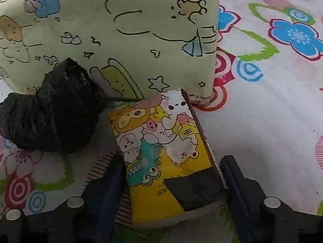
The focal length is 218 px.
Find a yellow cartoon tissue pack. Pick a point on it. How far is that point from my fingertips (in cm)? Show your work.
Where the fingertips would meet: pixel (175, 165), depth ≈ 12.9 cm
Yellow cartoon tissue pack: pixel (168, 160), depth ≈ 10.5 cm
Forward = object depth − fingertip depth = 10.5 − 12.9 = -2.4 cm
Right of the fingertips ≈ -0.3 cm
Down from the fingertips ≈ -0.9 cm
Total distance = √(forward² + right² + down²) = √((-2.4)² + (-0.3)² + (-0.9)²) = 2.6 cm
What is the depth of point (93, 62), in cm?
13.2
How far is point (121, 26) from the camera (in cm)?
11.0
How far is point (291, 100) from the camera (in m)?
0.155
